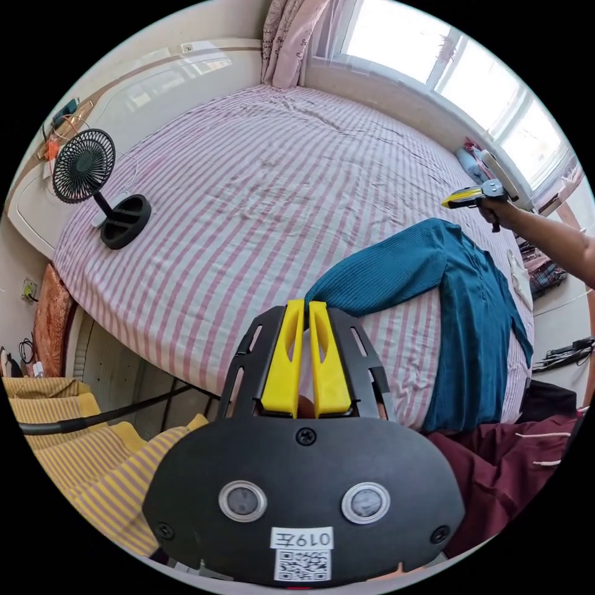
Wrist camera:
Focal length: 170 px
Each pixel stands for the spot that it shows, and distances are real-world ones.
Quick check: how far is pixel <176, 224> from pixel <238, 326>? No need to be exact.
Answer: 37 centimetres or so.
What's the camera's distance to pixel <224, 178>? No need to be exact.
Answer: Maybe 48 centimetres.
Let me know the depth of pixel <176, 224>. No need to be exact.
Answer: It's 42 centimetres away.
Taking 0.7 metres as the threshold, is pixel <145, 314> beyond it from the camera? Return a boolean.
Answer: false
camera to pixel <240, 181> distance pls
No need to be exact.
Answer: About 49 centimetres.
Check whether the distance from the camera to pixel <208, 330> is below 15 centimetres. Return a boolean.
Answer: false
